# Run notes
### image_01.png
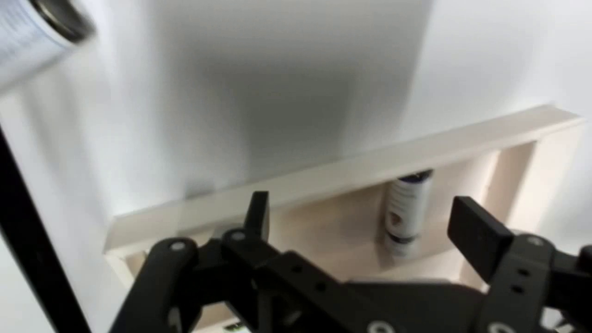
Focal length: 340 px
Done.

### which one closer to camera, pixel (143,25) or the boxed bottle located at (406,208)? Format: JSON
{"answer": "pixel (143,25)"}

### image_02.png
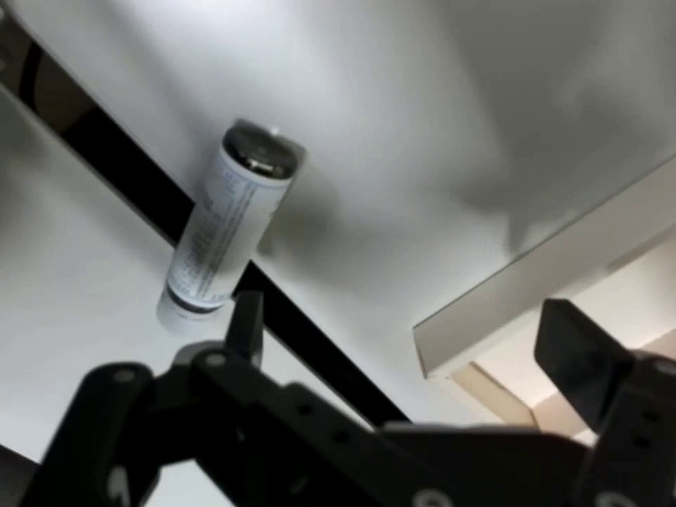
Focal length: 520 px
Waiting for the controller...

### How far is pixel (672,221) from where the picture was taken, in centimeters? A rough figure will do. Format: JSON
{"answer_cm": 17}

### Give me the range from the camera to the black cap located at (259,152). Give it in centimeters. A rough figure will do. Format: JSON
{"answer_cm": 15}

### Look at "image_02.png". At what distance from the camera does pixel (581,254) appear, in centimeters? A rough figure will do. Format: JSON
{"answer_cm": 18}

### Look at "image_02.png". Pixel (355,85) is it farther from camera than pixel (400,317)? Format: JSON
{"answer": false}

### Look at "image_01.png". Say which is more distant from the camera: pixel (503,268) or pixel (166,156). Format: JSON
{"answer": "pixel (166,156)"}

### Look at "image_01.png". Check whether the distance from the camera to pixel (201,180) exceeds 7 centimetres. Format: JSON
{"answer": true}

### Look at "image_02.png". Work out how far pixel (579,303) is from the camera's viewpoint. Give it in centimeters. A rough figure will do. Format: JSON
{"answer_cm": 22}

